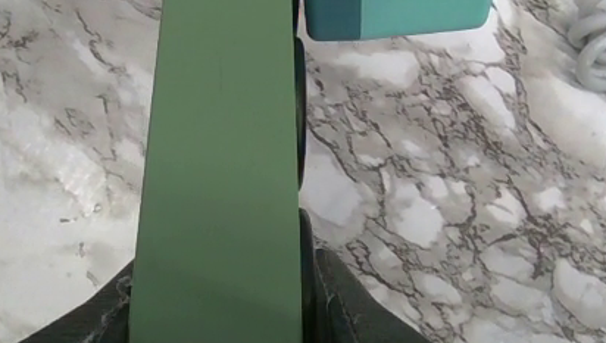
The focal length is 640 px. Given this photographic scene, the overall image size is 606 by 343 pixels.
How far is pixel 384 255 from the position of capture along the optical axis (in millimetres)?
285

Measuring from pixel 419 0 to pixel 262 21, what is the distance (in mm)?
45

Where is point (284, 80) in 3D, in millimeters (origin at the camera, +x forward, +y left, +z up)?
(125, 4, 18)

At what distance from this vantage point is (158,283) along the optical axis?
0.103m

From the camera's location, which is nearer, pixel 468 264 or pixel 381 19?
pixel 381 19

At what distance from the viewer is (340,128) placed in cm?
28.8

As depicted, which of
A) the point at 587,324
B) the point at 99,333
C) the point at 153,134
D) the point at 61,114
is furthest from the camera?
the point at 587,324

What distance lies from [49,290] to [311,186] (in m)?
0.117

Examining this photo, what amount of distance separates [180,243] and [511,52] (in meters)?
0.251

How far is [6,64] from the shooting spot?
0.254 m

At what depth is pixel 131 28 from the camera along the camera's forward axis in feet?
0.882

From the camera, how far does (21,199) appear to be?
249 millimetres

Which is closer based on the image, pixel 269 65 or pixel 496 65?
pixel 269 65

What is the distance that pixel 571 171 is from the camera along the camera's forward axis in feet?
1.035

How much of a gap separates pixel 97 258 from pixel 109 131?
0.171 feet

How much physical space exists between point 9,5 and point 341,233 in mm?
170

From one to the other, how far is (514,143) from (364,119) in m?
0.076

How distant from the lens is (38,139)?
0.831ft

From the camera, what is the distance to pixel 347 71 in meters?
0.292

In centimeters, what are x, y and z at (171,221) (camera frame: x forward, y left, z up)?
(10.9, 2.3, -0.9)

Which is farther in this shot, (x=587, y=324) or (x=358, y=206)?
(x=587, y=324)

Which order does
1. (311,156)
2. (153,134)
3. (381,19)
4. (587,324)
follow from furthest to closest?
(587,324) > (311,156) > (381,19) > (153,134)

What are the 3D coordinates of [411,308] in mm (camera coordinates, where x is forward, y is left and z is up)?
(285, -48, -61)
